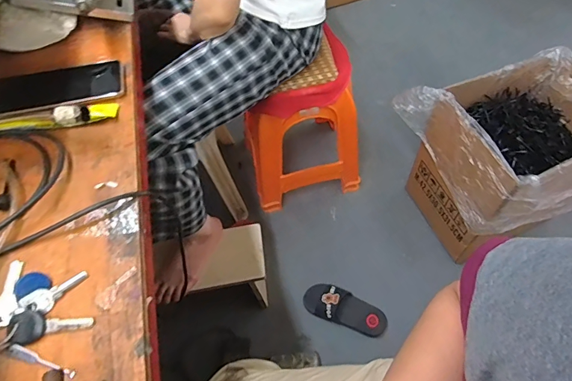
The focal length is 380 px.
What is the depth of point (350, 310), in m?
1.01
